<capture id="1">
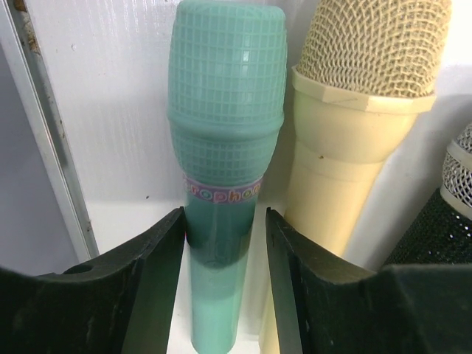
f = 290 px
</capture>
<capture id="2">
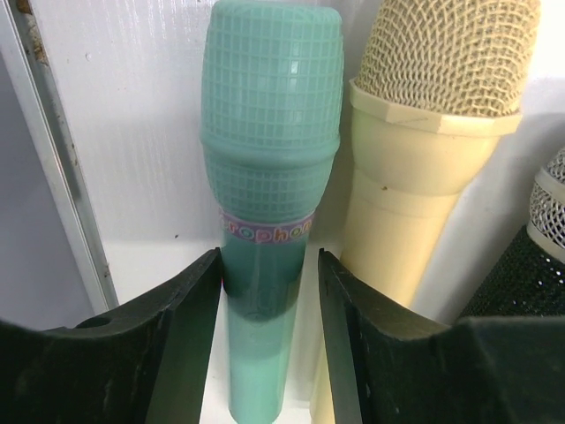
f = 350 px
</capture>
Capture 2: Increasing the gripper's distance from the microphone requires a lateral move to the left.
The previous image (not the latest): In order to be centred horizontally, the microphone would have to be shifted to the left.
